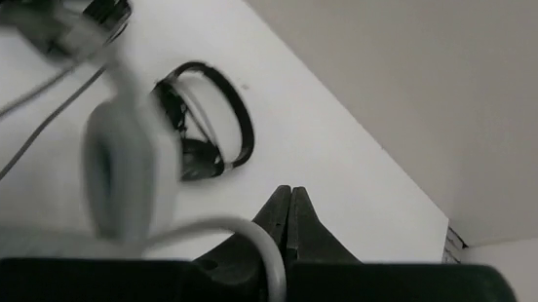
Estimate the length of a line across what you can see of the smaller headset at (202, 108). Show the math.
Real size ≈ 15.2 cm
Opposite edges: (187, 62), (223, 171)
Apparent size = sqrt((223 - 187)^2 + (171 - 62)^2) = 115 px
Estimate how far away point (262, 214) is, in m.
0.112
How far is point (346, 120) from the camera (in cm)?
73.7
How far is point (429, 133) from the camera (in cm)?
70.7
